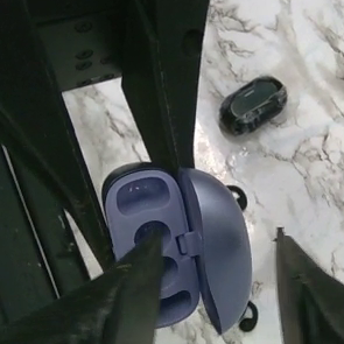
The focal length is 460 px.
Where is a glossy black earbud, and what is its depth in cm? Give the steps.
Position in the image: (252, 104)
Edges: (222, 125), (282, 85)
Size in the image = √((282 - 222)² + (125 - 85)²) = 72 px
Actual size ≈ 6.6 cm
Depth = focal length · actual size / size in the image = 460 · 6.6 / 72 = 42.2 cm
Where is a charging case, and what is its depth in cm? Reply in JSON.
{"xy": [216, 253], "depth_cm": 15.1}
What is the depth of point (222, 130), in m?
0.425
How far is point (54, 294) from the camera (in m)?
0.381
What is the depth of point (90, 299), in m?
0.093
